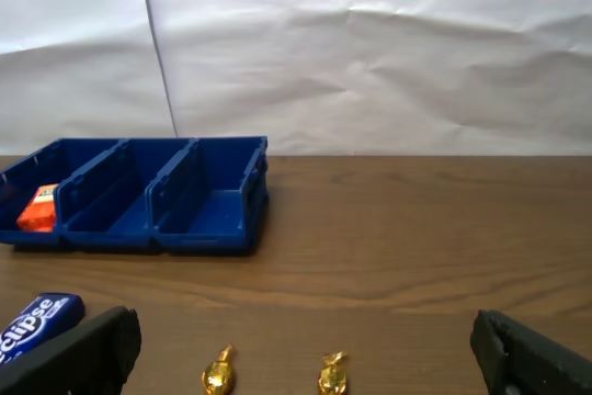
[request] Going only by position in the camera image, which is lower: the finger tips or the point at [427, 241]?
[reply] The finger tips.
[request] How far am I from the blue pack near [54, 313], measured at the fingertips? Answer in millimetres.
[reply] 296 millimetres.
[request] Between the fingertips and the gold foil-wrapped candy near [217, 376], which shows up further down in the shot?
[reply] The gold foil-wrapped candy near [217, 376].
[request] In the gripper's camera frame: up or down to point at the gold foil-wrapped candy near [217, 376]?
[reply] Down.
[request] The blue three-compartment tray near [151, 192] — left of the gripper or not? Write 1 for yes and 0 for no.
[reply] 1
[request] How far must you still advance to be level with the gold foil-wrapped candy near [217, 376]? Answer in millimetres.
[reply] 93 millimetres.
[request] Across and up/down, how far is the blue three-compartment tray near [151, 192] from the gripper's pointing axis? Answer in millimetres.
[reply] Left by 166 millimetres, down by 92 millimetres.
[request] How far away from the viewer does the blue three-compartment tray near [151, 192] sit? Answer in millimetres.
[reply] 365 millimetres.
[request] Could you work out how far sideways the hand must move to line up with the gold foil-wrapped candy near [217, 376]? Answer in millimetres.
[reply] Left by 69 millimetres.
